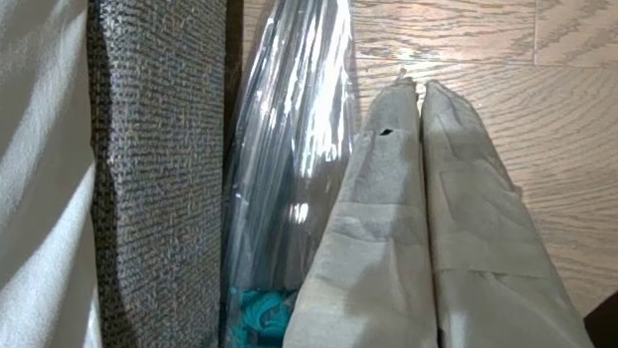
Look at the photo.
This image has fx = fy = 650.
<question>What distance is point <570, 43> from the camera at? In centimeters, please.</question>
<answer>Approx. 56.3 centimeters.</answer>
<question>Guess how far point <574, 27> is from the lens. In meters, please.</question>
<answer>Approx. 0.562 meters.</answer>
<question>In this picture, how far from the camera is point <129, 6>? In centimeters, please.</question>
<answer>Approx. 28.8 centimeters.</answer>
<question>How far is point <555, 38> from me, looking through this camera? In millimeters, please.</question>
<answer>Approx. 565 millimeters.</answer>
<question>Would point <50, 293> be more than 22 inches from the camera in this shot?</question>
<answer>No.</answer>
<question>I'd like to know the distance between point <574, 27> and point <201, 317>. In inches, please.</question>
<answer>Approx. 16.0 inches.</answer>
